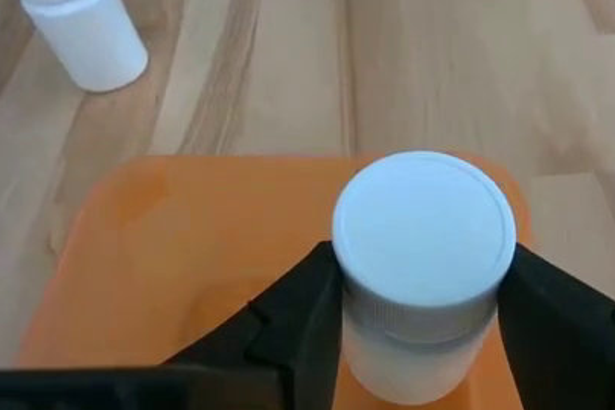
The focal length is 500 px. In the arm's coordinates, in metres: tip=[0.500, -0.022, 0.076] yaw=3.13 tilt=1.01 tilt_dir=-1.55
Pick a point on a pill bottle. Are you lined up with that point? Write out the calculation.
Pill bottle: at (422, 272)
Going straight down, the gripper lands at: (429, 272)
Offset right in the picture ≈ -0.002 m
Offset up in the picture ≈ -0.010 m
Picture right, in the arm's axes = (cos(yaw), sin(yaw)) = (cos(3.13), sin(3.13)) = (-1.000, 0.012)
Picture up, in the arm's axes = (-sin(yaw), cos(yaw)) = (-0.012, -1.000)
Move = offset right × picture right + offset up × picture up = -0.002 × (-1.000, 0.012) + (-0.010) × (-0.012, -1.000) = (0.002, 0.010) m
Goal = tip + move = (0.500, -0.022) + (0.002, 0.010) = (0.502, -0.012) m
Distance to move = √(0.002² + 0.010²) = 0.010 m
Lined up (within 0.02 m)? 0.010 < 0.02, so yes
